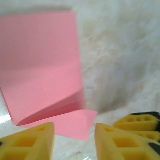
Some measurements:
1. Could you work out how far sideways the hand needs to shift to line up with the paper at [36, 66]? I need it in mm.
40 millimetres to the left
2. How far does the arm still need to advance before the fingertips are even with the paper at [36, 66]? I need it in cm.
6 centimetres
